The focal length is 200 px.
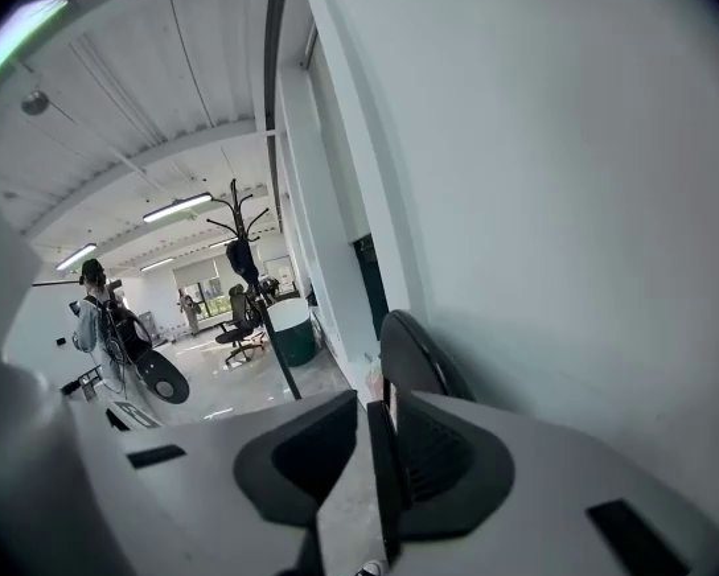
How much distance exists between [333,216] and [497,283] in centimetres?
110.9

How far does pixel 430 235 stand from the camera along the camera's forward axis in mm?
302

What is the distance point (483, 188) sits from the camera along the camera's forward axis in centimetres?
18.3

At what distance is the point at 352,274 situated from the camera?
123.5 cm

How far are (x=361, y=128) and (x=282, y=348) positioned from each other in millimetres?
2389

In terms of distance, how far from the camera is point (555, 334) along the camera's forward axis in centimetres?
13.8

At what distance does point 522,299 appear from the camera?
6.71 inches

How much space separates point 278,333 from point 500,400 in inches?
92.31

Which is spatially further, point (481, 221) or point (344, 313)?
point (344, 313)

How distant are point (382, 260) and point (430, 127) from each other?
0.264 metres

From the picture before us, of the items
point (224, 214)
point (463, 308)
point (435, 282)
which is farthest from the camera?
point (224, 214)

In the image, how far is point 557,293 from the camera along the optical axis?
0.133m

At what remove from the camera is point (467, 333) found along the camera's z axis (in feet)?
0.884

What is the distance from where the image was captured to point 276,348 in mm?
1270

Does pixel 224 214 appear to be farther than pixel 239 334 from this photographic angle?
Yes

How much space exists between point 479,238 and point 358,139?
0.327 m

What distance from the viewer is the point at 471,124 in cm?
16.4

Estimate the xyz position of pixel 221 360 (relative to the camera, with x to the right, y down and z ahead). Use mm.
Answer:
(-2455, 1241, 3053)

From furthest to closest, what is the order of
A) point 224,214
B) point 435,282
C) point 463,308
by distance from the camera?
point 224,214 > point 435,282 > point 463,308

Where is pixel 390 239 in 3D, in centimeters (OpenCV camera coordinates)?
(5.8, -9.2, 37.2)

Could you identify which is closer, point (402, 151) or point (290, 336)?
point (402, 151)

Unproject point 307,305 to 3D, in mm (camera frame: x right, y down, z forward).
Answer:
(-776, 262, 2925)

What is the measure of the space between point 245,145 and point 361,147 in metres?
2.774
